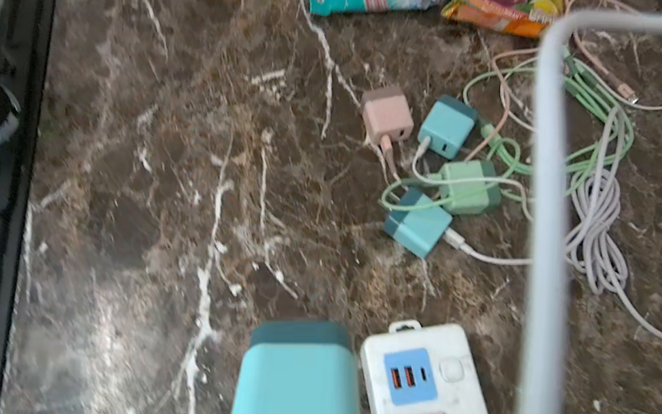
- From the viewpoint of this shot, is the point at (x=626, y=232) under 24 inches away?
- Yes.
- From the viewpoint of this shot, is the point at (x=462, y=268) under 7 inches away?
- No.
- From the viewpoint of this shot, is the point at (x=529, y=293) under 39 inches away?
- Yes.
- From the viewpoint of this shot, is the point at (x=586, y=167) under 43 inches away?
- Yes.
- From the viewpoint of this shot, is the point at (x=506, y=130) under 30 inches away?
- Yes.
- From the viewpoint of this shot, is the point at (x=15, y=89) under 40 inches away?
- Yes.
- What's the distance between the point at (x=626, y=232) and the point at (x=113, y=81)? Round it.
- 21 inches.
